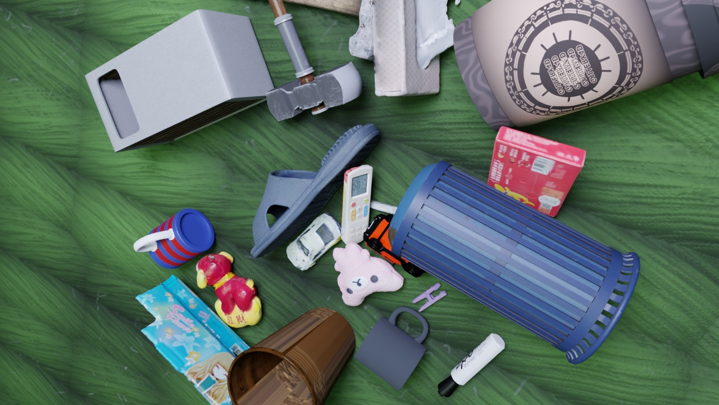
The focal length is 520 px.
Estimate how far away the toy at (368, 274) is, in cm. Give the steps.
Edges: (342, 298), (403, 277)
Real size ≈ 9.1 cm
Apparent size = √((403 − 342)² + (298 − 277)²) = 65 px
Distance from the camera = focal length × real size ÷ apparent size = 520 × 9.1 ÷ 65 = 72.8 cm
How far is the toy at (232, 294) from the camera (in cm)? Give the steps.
Edges: (205, 255), (254, 324)
Real size ≈ 13.6 cm
Apparent size = √((254 − 205)² + (324 − 255)²) = 85 px
Distance from the camera = focal length × real size ÷ apparent size = 520 × 13.6 ÷ 85 = 83.2 cm
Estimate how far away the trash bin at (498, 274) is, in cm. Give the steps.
Edges: (398, 204), (620, 317)
Real size ≈ 28.9 cm
Apparent size = √((620 − 398)² + (317 − 204)²) = 249 px
Distance from the camera = focal length × real size ÷ apparent size = 520 × 28.9 ÷ 249 = 60.4 cm
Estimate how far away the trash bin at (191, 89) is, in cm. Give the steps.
Edges: (98, 113), (258, 43)
Real size ≈ 25.0 cm
Apparent size = √((258 − 98)² + (113 − 43)²) = 175 px
Distance from the camera = focal length × real size ÷ apparent size = 520 × 25.0 ÷ 175 = 74.3 cm
